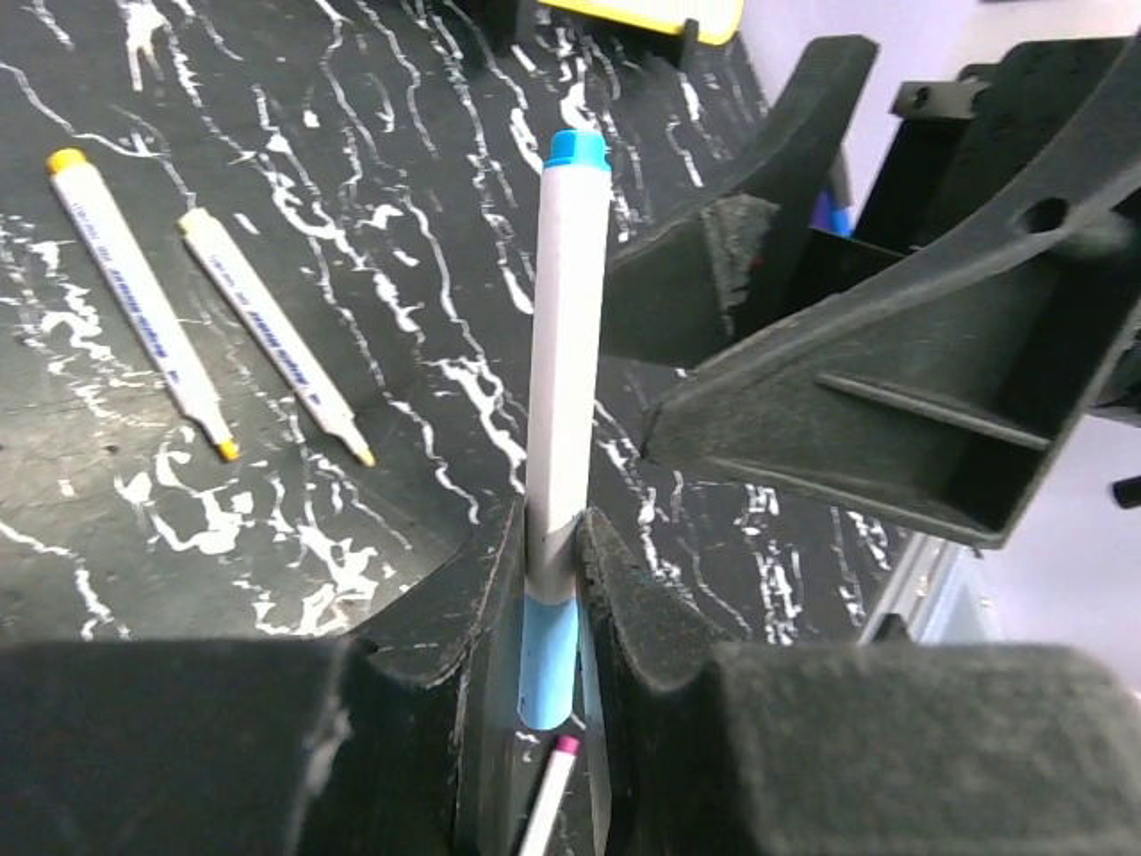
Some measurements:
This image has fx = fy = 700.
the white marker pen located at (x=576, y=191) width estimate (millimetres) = 12
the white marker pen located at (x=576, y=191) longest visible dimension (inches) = 4.8
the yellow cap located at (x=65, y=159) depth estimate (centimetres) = 22.3
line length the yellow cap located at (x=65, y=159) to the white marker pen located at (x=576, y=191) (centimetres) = 19.4
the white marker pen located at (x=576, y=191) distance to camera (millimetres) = 126
